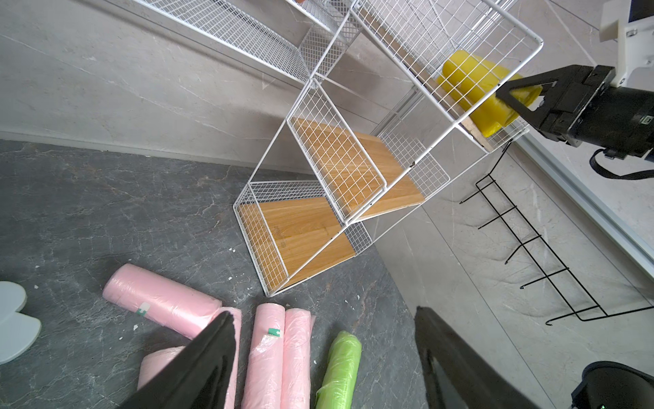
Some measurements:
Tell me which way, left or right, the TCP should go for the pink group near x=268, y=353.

Left

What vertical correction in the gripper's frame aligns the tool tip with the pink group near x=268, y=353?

10.1 inches down

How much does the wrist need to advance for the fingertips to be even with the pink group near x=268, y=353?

5.5 inches

